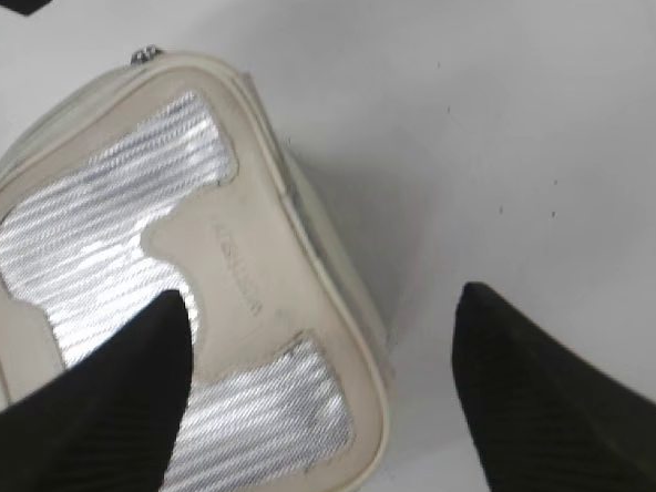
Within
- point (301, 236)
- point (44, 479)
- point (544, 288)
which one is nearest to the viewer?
point (44, 479)

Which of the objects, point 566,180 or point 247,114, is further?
point 566,180

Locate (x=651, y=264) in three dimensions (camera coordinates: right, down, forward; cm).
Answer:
(19.3, 1.1, 32.8)

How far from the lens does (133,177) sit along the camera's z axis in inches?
8.66

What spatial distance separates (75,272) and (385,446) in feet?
0.453

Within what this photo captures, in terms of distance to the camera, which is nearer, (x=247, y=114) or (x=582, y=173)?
(x=247, y=114)

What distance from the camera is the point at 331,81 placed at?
13.97 inches

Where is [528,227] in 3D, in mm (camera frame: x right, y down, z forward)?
(123, -11, 336)

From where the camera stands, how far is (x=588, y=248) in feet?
1.090

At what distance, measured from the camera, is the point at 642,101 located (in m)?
0.333

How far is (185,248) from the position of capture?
8.53 inches

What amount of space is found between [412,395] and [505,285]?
0.088 meters

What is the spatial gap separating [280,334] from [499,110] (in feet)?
0.716

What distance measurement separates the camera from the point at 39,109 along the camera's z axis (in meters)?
0.378

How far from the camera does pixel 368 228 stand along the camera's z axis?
348 mm

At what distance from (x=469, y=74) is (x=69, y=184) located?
246mm

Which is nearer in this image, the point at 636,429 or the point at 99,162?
the point at 636,429

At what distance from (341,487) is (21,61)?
359 mm

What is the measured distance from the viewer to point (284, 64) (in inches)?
14.14

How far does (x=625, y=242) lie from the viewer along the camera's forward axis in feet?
1.084

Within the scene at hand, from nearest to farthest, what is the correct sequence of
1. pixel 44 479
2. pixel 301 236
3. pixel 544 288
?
pixel 44 479 < pixel 301 236 < pixel 544 288

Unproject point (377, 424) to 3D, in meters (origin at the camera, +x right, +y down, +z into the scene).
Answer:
(0.018, 0.066, 0.205)

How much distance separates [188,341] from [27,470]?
0.193 feet
